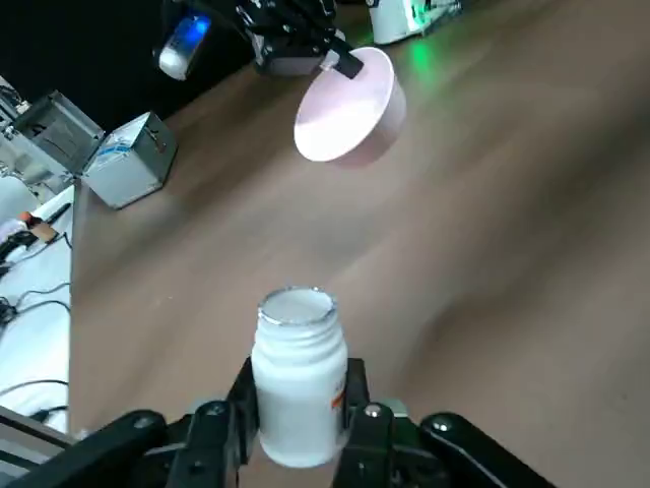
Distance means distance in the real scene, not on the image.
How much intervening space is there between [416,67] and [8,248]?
3.996 feet

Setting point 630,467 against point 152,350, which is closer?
point 630,467

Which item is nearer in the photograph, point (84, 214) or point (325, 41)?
point (325, 41)

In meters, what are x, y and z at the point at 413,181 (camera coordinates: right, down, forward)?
(0.129, -0.101, 0.584)

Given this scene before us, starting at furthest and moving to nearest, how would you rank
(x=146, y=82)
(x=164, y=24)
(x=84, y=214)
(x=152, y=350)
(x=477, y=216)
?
(x=146, y=82), (x=84, y=214), (x=152, y=350), (x=477, y=216), (x=164, y=24)

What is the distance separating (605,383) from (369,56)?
1.081 ft

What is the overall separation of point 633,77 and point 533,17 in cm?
32.8

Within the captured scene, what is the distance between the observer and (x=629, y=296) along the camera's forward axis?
34.7 centimetres

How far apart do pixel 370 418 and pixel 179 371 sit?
1.576 ft

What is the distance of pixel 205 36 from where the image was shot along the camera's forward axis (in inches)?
14.33

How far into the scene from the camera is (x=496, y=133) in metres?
0.579

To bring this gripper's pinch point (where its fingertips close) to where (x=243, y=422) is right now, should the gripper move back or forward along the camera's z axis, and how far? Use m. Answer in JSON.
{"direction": "back", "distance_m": 0.039}

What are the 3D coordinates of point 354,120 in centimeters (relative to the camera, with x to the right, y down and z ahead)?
(2.4, -11.2, 34.0)

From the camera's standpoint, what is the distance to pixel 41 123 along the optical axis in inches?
38.00

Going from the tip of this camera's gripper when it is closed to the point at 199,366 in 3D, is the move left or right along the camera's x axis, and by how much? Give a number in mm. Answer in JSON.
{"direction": "left", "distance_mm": 158}

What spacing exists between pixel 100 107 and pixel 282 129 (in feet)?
2.696

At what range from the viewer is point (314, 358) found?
0.121 m

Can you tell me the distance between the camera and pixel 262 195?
0.747 m

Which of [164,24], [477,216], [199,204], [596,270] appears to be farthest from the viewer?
[199,204]

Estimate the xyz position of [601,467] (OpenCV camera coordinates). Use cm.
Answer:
(19.5, 15.4, 27.8)

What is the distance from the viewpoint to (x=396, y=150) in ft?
2.155

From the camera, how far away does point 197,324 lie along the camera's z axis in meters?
0.571

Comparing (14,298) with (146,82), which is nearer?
(14,298)

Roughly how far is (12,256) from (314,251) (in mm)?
1016

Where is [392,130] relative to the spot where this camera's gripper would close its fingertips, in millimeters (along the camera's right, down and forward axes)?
(62, -147, 165)

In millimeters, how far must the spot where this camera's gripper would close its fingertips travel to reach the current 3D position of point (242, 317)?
403

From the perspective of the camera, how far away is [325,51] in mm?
328
